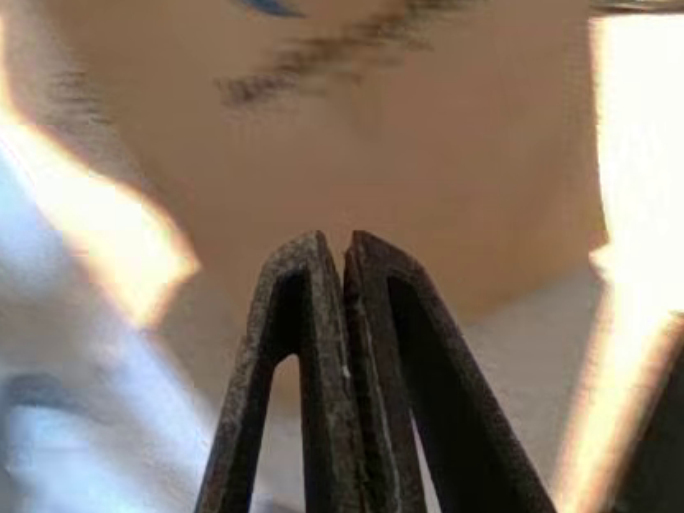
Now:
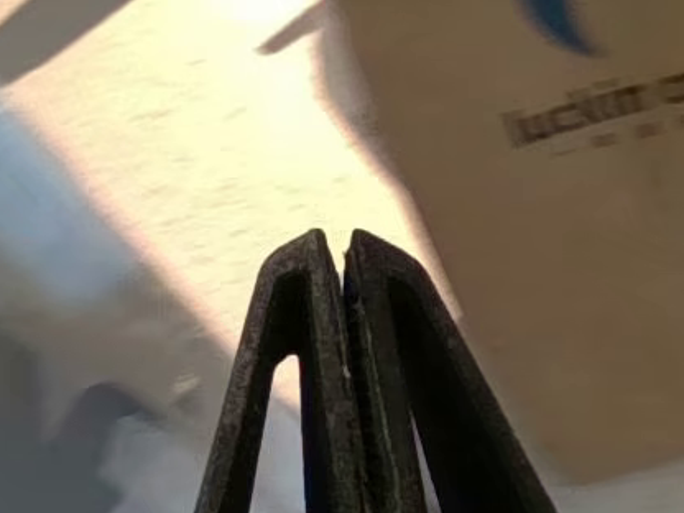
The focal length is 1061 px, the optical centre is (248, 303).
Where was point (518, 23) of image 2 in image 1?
out of view
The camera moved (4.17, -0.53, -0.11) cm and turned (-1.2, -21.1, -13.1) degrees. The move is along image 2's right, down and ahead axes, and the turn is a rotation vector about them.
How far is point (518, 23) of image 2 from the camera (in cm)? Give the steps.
Same point in image 1: out of view, so can't triangulate
Estimated depth ~ 23.9 cm
